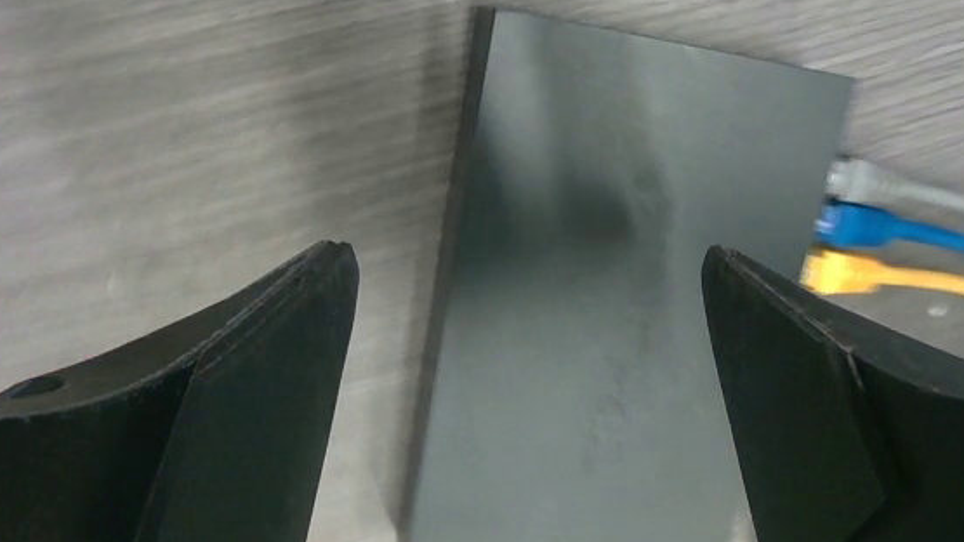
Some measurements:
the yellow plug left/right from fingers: 9 centimetres right
